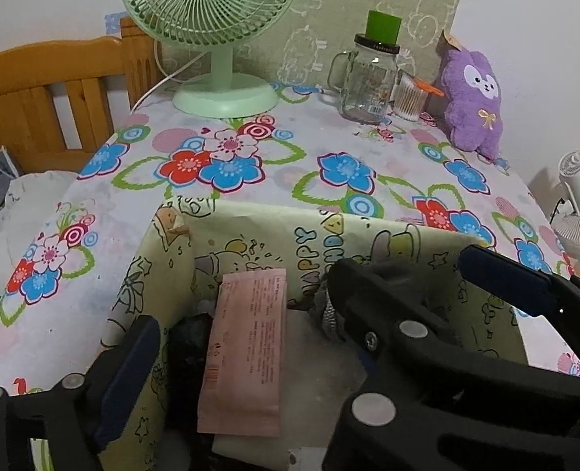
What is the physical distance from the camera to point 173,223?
0.480ft

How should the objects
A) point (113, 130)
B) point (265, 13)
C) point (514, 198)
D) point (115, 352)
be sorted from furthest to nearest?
point (113, 130)
point (514, 198)
point (265, 13)
point (115, 352)

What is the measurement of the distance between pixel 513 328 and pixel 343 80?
0.491 m

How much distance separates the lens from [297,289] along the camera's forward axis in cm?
18.6

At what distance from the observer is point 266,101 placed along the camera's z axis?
0.453 m

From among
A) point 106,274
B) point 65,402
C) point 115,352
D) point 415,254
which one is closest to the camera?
point 65,402

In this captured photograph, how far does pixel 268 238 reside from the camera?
0.528 feet

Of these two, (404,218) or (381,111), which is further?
(381,111)

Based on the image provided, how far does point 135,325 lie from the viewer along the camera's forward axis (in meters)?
0.091

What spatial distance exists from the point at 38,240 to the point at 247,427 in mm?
263

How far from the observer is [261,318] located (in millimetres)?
151

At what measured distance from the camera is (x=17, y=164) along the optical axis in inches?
23.37

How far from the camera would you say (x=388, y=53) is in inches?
15.16

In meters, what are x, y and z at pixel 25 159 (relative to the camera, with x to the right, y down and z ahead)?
(-0.717, -0.216, 0.591)

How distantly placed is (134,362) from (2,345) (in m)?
0.198

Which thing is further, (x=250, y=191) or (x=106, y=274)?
(x=250, y=191)

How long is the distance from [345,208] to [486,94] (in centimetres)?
40.5

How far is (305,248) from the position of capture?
164 millimetres

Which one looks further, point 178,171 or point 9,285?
point 178,171

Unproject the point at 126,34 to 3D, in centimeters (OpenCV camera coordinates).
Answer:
(-28.9, -37.4, 41.5)

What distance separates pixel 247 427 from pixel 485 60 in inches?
27.50

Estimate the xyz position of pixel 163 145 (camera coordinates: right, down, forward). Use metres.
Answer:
(-0.157, -0.115, 0.354)

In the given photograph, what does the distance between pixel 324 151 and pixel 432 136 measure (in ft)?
0.808
